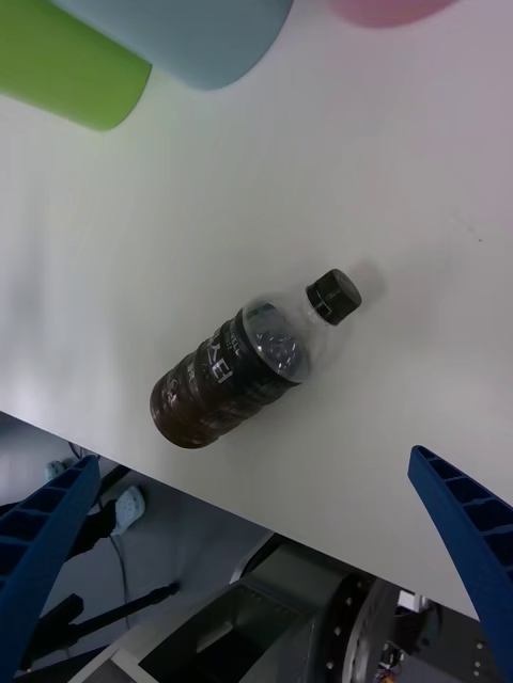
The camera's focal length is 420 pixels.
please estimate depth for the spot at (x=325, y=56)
312 millimetres
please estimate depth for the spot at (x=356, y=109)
299 millimetres
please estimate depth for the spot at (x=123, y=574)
1850 millimetres
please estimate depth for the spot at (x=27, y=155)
586 millimetres
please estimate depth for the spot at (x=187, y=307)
403 millimetres
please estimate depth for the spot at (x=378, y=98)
289 millimetres
